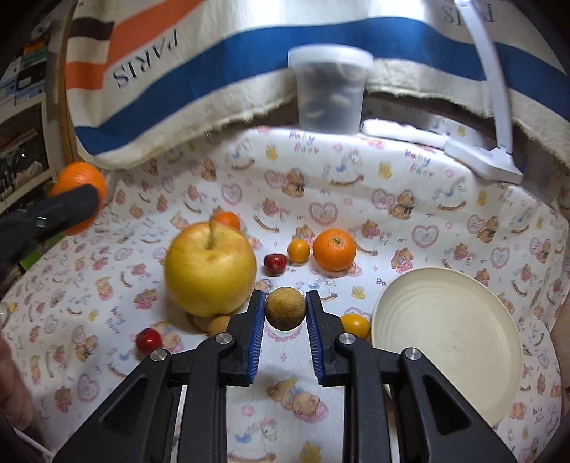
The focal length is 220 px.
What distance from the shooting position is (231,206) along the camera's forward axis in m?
0.31

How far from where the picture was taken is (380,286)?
231mm

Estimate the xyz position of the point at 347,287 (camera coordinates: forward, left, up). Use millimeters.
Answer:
(233, -70, -53)

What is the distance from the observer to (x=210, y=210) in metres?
0.32

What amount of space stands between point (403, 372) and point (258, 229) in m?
0.27

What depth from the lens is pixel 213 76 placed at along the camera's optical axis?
0.19 metres

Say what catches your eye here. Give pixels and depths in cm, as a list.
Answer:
- yellow fruit (355, 325): 16.5 cm
- cream plate (445, 338): 15.8 cm
- lidded translucent tub (330, 93): 19.8 cm
- yellow apple (210, 267): 16.0 cm
- baby-bear tablecloth (410, 214): 22.5 cm
- small orange fruit (298, 250): 25.4 cm

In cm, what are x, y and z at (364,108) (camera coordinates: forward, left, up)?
(27.8, -12.3, 20.5)

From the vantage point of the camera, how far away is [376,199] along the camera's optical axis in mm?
232

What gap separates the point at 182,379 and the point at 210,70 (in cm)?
28.3

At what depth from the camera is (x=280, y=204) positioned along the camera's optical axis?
0.925ft

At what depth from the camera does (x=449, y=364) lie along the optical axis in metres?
0.14

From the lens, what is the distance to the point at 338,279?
243 millimetres

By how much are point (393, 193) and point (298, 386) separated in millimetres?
215

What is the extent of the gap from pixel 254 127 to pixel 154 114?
5.73 inches

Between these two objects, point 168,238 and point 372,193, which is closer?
point 372,193

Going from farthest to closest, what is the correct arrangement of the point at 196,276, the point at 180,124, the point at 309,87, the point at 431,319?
the point at 180,124 > the point at 309,87 > the point at 431,319 > the point at 196,276

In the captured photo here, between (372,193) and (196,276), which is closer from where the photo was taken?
(196,276)
